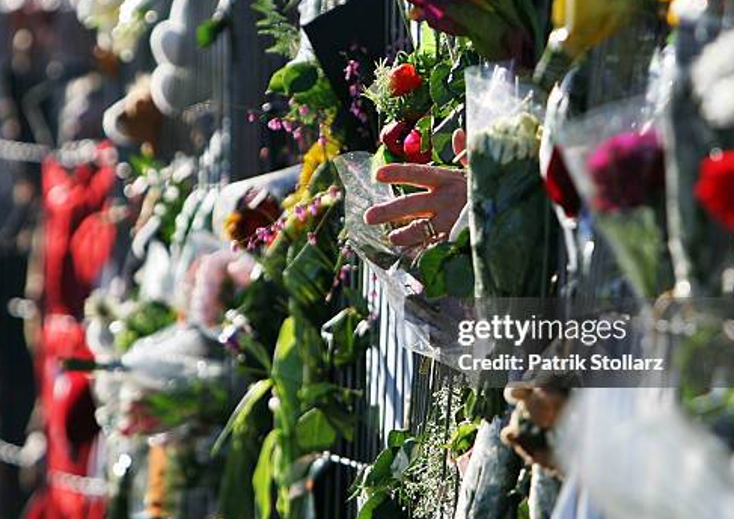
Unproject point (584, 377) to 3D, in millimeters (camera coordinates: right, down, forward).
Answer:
(284, 155, 4900)

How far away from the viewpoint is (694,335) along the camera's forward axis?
4.02m

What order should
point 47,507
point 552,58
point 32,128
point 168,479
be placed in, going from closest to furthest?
point 552,58
point 168,479
point 47,507
point 32,128

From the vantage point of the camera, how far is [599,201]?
167 inches

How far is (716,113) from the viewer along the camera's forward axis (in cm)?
379

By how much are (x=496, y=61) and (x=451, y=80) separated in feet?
2.30

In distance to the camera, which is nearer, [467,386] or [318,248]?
[467,386]

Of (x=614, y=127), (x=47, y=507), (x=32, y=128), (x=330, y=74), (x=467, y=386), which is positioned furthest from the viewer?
(x=32, y=128)

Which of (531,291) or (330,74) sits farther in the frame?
(330,74)

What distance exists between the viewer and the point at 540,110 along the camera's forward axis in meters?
5.64

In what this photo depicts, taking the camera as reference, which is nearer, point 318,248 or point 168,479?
point 318,248

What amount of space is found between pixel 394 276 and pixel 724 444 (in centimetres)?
282

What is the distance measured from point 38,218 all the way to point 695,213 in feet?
38.0

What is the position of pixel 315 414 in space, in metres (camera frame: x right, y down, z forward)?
(-0.11, 0.34, 8.17)

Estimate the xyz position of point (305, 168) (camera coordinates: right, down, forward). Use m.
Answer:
(-0.14, -0.20, 8.35)

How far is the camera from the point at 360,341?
26.0 ft

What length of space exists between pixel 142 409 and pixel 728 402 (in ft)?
20.0

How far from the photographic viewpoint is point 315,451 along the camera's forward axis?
8.20 metres

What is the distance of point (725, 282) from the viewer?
4.02 m

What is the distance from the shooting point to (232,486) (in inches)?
360

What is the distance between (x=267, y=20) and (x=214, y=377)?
3.97 feet

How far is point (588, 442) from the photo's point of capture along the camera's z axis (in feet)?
12.5

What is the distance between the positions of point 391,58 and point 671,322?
3498 mm
